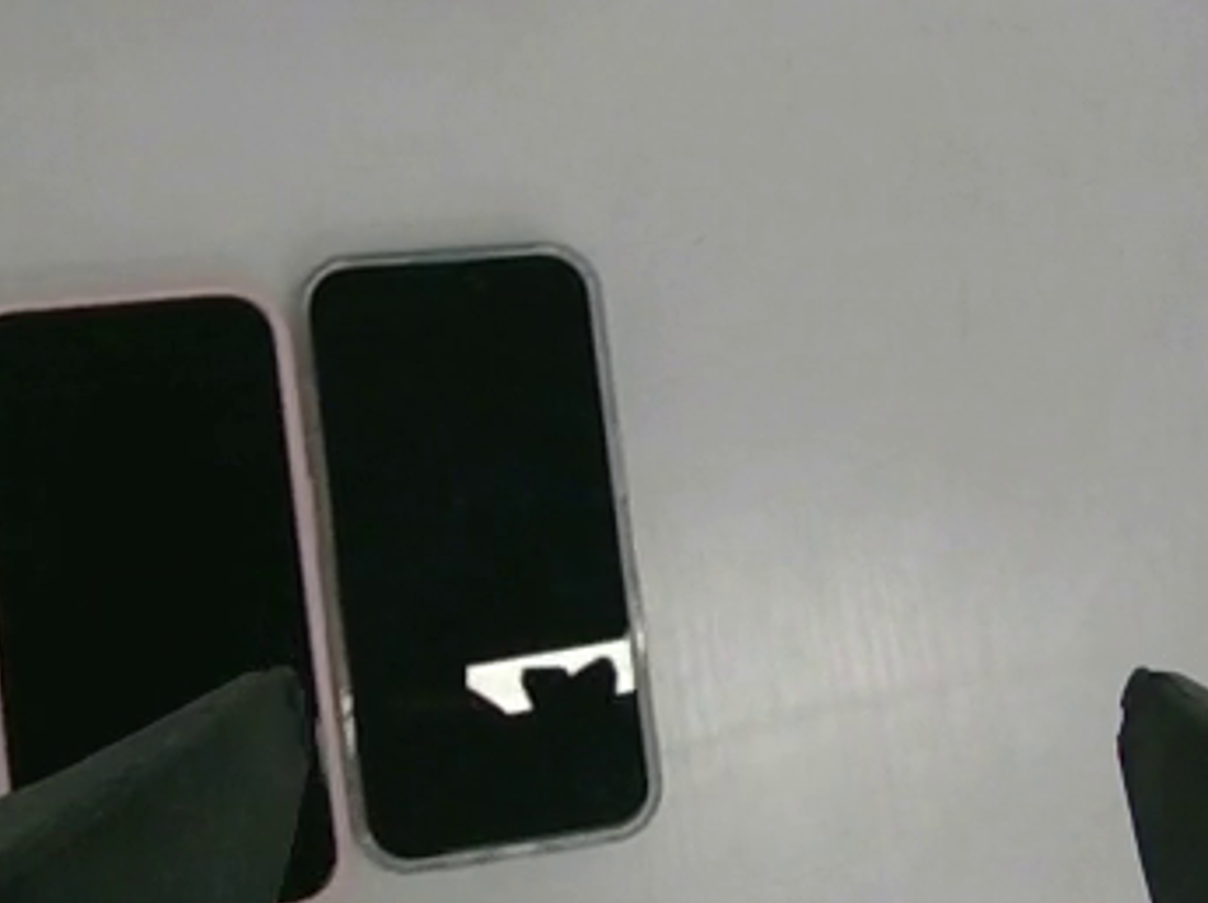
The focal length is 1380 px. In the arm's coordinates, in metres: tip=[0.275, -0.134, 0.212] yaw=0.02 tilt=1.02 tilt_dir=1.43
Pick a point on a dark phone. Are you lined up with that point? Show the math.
Dark phone: at (456, 365)
Where the gripper would land if it went straight down: (527, 702)
Error right in the picture ≈ -0.019 m
Error up in the picture ≈ 0.083 m
Picture right, in the arm's axes = (cos(yaw), sin(yaw)) = (cos(0.02), sin(0.02)) = (1.000, 0.020)
Picture up, in the arm's axes = (-sin(yaw), cos(yaw)) = (-0.020, 1.000)
Move = error right × picture right + error up × picture up = -0.019 × (1.000, 0.020) + 0.083 × (-0.020, 1.000) = (-0.021, 0.083) m
Goal = tip + move = (0.275, -0.134) + (-0.021, 0.083) = (0.254, -0.051) m
Distance to move = √((-0.021)² + 0.083²) = 0.086 m
Lined up (within 0.02 m)? 0.086 ≥ 0.02, so no
